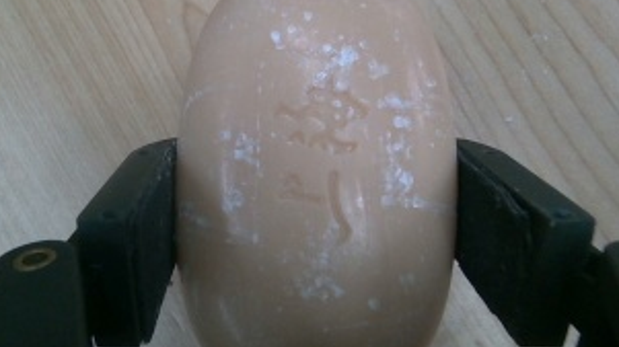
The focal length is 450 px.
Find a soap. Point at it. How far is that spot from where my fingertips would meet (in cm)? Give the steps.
Where the fingertips would meet: pixel (312, 173), depth ≈ 11.2 cm
Soap: pixel (315, 175), depth ≈ 6.8 cm
Ahead = object depth − fingertip depth = 6.8 − 11.2 = -4.4 cm
Right of the fingertips ≈ -0.3 cm
Down from the fingertips ≈ -0.2 cm
Total distance = √(ahead² + right² + down²) = √((-4.4)² + (-0.3)² + (-0.2)²) = 4.4 cm
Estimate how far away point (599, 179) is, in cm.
12.6
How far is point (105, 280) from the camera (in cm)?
6.6
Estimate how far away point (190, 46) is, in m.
0.135
